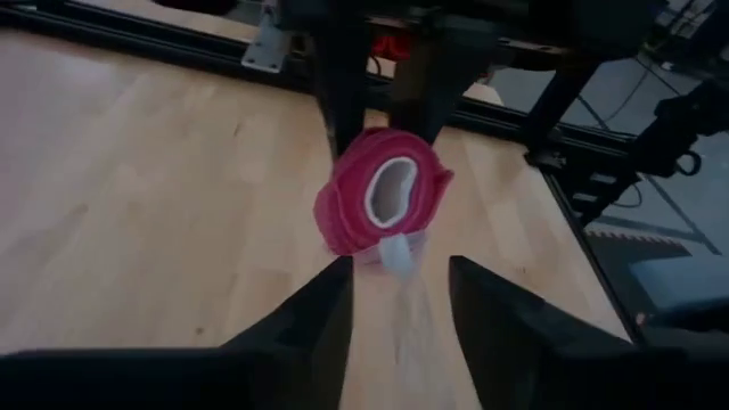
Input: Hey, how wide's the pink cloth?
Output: 50 millimetres
